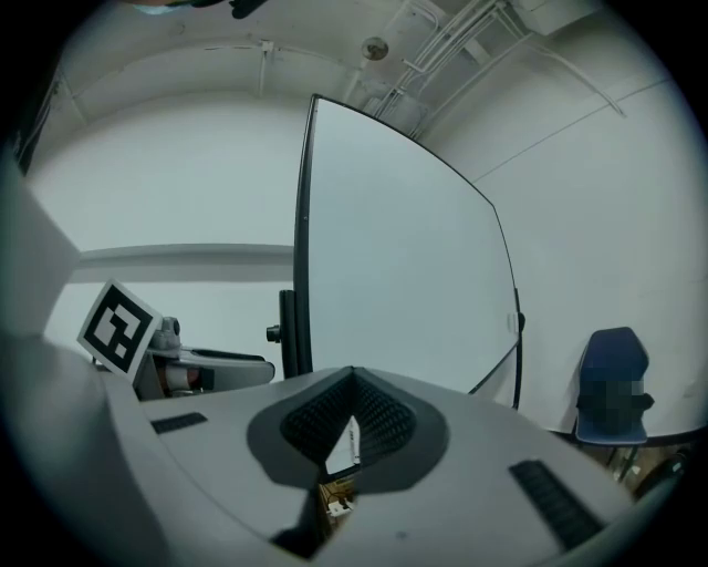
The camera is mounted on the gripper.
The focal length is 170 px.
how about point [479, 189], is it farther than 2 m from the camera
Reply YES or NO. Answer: NO
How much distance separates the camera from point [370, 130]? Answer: about 0.381 m
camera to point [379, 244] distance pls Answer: about 0.311 m
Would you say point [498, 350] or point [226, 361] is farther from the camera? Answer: point [498, 350]
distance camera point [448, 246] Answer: about 0.442 m
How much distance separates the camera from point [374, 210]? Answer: about 0.321 m
